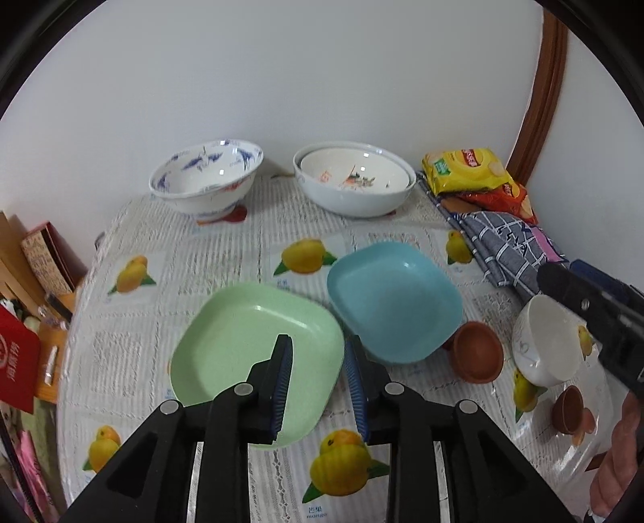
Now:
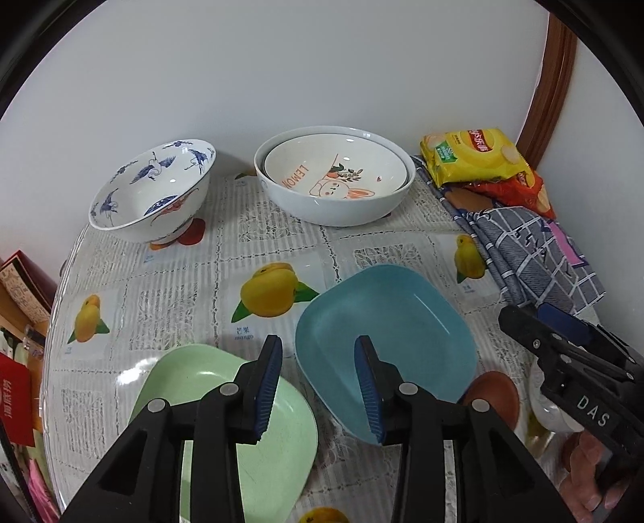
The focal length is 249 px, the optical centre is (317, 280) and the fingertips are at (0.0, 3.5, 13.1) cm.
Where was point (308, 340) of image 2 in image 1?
[334, 289]
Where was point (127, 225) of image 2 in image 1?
[188, 196]
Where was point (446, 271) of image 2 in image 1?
[439, 255]
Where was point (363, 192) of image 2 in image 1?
[375, 193]
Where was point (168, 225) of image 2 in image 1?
[221, 203]
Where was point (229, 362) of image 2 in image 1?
[276, 297]
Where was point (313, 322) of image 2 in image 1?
[337, 280]
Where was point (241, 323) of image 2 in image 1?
[281, 277]
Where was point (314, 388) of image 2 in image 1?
[341, 316]
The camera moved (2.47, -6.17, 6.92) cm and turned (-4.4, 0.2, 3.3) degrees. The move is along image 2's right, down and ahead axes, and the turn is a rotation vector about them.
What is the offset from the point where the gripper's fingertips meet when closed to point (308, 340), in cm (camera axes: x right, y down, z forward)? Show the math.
In image 1: (334, 289)
Lens distortion: small
Without the rotation = (334, 289) rotated by (4.4, -0.2, -3.3) degrees = (333, 269)
Disparity in y = 269 - 340 = -71 px
Pixels from centre = 269 - 280 = -11 px
Depth = (focal length × move down - pixels from centre × move ahead) / disparity = (249 × (-6.17) - (-11) × 6.92) / (-71) = (-1536.33 - (-76.12)) / (-71) = -1460.21 / (-71) = 20.6 cm
Right of the camera = (x - centre x) × depth / focal length = (308 - 317) × 20.6 / 249 = -0.7 cm
Down from the camera = (y - centre y) × depth / focal length = (340 - 280) × 20.6 / 249 = 5.0 cm
Offset = (right, down, depth) - fingertips = (-0.7, 5.0, 20.6) - (0.0, 3.5, 13.1) = (-0.7, 1.5, 7.5) cm
Between the fingers? no
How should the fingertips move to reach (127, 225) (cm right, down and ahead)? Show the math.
In image 1: (188, 196)
Lens distortion: too large to triangulate
Estimated depth ≈ 18.0 cm
Right of the camera ≈ -18.0 cm
Down from the camera ≈ -5.2 cm
Offset = (right, down, depth) - fingertips = (-18.0, -5.2, 18.0) - (0.0, 3.5, 13.1) = (-18.0, -8.7, 4.9) cm
Between the fingers? no
